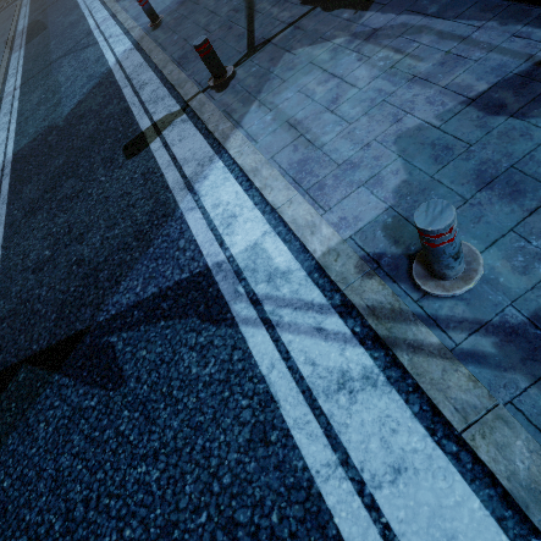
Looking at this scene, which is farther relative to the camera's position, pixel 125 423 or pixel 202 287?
pixel 202 287

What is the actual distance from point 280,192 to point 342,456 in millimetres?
2519

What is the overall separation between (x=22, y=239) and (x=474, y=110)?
6.26 m

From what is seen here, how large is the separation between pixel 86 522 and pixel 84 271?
2791mm

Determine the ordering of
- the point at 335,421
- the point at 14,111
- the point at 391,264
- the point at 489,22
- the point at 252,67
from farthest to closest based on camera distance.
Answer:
1. the point at 14,111
2. the point at 252,67
3. the point at 489,22
4. the point at 391,264
5. the point at 335,421

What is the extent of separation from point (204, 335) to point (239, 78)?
13.8 feet

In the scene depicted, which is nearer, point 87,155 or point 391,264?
point 391,264

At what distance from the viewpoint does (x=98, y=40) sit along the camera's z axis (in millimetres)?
11502

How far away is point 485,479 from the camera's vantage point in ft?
6.19

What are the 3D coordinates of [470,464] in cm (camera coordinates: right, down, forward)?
(106, 103, 195)

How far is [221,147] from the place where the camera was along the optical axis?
505cm

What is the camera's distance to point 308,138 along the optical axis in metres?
4.24

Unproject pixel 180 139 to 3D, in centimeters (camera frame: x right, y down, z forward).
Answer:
(-124, -182, 567)

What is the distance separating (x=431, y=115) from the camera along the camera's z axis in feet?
11.6

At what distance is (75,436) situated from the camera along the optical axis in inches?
135

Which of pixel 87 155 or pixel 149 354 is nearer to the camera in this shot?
pixel 149 354

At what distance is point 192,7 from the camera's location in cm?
913

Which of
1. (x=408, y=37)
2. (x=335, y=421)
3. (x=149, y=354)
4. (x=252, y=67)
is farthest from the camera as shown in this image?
(x=252, y=67)

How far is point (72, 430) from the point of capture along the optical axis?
11.4 ft

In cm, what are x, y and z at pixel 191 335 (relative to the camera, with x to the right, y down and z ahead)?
(-67, 56, 344)

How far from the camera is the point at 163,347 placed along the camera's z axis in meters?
3.52

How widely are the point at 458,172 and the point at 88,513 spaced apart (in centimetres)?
380

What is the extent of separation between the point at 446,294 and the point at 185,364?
2.11 meters
